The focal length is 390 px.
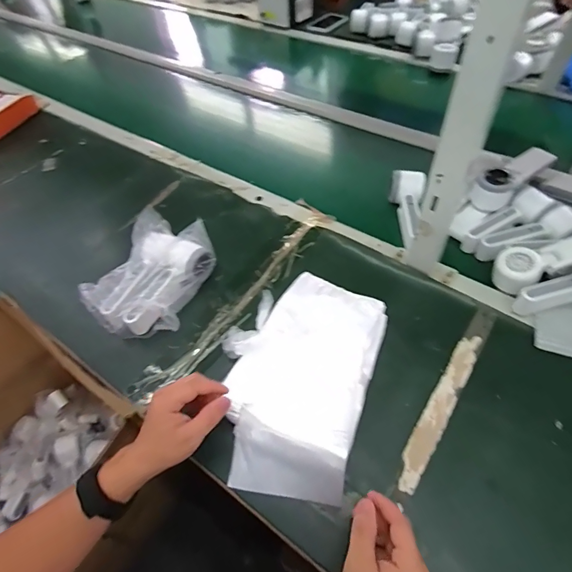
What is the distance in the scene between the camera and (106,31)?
5.701 feet

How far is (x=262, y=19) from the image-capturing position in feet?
4.161

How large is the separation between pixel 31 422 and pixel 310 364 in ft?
2.725

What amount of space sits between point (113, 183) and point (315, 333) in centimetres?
59.5

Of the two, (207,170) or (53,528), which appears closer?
(53,528)

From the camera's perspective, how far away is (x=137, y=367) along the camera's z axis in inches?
21.39

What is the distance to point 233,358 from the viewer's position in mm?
530

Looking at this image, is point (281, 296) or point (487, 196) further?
point (487, 196)

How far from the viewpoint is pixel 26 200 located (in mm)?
823

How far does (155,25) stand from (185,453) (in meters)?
1.860

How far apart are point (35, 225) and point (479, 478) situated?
0.886m

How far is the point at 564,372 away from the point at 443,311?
163 millimetres

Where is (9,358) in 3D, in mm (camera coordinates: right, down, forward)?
(-608, 159, 846)

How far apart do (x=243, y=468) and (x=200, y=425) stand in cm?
7.9

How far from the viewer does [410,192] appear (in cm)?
67.6

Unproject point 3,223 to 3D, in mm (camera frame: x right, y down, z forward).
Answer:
(-577, -127, 788)

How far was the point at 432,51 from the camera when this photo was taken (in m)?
1.013

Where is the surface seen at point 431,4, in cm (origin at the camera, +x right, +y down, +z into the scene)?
(43.0, -83.4, 114.3)

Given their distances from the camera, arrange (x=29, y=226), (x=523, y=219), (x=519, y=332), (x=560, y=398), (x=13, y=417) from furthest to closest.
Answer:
1. (x=13, y=417)
2. (x=29, y=226)
3. (x=523, y=219)
4. (x=519, y=332)
5. (x=560, y=398)

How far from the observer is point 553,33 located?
0.930 metres

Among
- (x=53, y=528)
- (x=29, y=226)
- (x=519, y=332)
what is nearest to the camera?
(x=53, y=528)

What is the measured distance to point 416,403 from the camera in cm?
49.1
